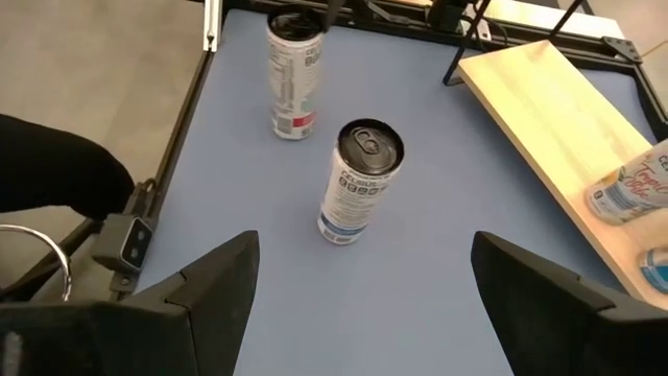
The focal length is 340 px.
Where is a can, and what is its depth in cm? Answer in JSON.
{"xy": [367, 156], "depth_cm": 26.2}
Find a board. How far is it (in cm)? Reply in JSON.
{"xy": [576, 140], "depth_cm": 45.8}
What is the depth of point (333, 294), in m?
0.357
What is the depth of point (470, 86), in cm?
49.0
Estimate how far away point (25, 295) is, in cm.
94.8
